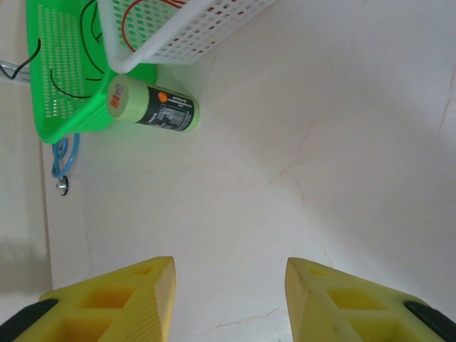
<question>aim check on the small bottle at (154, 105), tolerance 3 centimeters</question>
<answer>No</answer>
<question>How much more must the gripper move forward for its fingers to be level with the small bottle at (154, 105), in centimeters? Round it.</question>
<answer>25 centimeters ahead.</answer>
